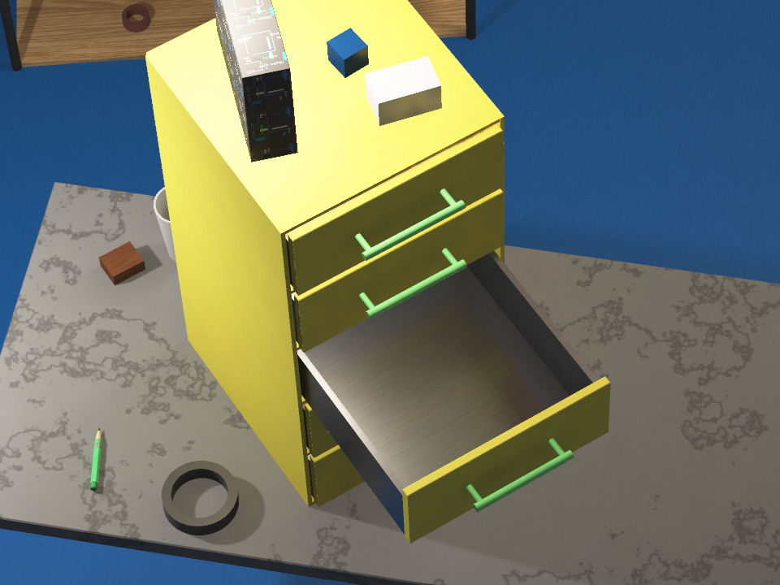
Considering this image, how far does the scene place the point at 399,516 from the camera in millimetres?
3881

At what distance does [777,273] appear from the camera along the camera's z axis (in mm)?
5146

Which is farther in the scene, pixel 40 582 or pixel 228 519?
pixel 40 582

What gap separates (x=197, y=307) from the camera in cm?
423.9

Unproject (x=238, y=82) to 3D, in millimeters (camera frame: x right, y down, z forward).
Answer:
(-177, -245, 3702)

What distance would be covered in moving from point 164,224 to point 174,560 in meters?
0.717

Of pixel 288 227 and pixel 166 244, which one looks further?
pixel 166 244

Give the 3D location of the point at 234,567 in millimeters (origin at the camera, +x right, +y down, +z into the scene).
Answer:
(-238, 422, 4867)

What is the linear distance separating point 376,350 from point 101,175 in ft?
4.462

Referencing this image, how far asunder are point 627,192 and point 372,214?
154.0 centimetres

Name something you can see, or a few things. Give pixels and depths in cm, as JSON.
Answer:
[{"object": "block", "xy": [403, 91], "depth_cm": 376.5}, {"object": "pencil", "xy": [96, 461], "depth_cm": 426.0}]

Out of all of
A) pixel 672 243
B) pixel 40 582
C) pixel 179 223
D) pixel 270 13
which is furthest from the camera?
pixel 672 243

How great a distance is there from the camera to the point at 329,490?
4.195m

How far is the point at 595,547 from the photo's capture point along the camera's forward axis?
4.173 meters

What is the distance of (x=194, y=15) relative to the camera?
547.9cm

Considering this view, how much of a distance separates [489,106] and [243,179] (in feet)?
1.019

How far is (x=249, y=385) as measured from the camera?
4.193 m

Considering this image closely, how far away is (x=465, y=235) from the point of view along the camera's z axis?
3.920 meters
